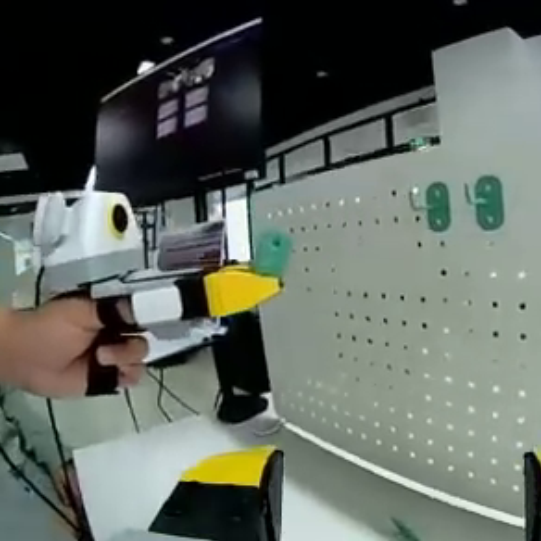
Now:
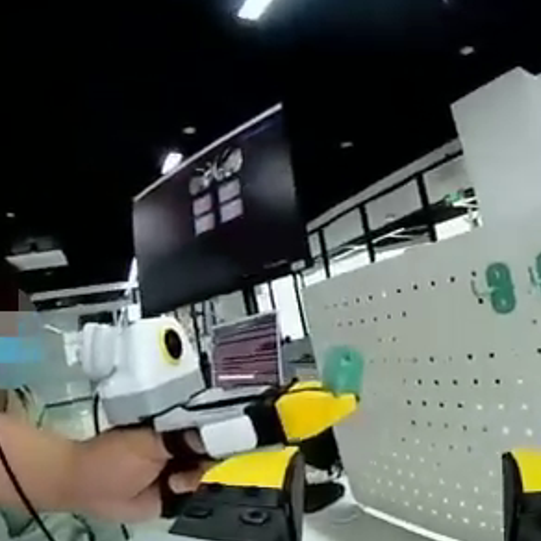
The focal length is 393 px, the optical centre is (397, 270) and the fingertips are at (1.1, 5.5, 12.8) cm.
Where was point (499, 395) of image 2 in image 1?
[423, 314]
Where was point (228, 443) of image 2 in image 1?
[155, 312]
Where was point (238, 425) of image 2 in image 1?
[166, 294]
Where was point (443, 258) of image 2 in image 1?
[387, 173]
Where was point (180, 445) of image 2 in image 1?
[112, 315]
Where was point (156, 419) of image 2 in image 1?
[93, 287]
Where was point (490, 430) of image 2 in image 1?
[410, 349]
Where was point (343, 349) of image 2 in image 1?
[274, 235]
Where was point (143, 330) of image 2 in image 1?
[93, 200]
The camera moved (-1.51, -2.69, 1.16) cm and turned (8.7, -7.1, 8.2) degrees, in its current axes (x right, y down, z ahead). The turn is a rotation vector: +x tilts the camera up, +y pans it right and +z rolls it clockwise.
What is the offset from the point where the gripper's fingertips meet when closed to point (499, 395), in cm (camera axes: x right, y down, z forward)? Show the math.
Same point in image 1: (423, 314)
Lens distortion: too large to triangulate
Depth by eye ≈ 34.7 cm
Right of the camera ≈ 9.6 cm
Down from the camera ≈ 11.7 cm
From the fingertips = (right, down, depth) - fingertips = (9.6, 11.7, 34.7) - (1.1, 5.5, 12.8) = (8.5, 6.2, 21.9) cm
Between the fingers? no
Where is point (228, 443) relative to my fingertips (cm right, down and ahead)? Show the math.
Same point in image 1: (155, 312)
Lens distortion: too large to triangulate
Depth by eye ≈ 21.5 cm
Right of the camera ≈ -10.6 cm
Down from the camera ≈ 10.9 cm
From the fingertips = (right, down, depth) - fingertips = (-10.6, 10.9, 21.5) - (1.1, 5.5, 12.8) = (-11.7, 5.4, 8.7) cm
Between the fingers? no
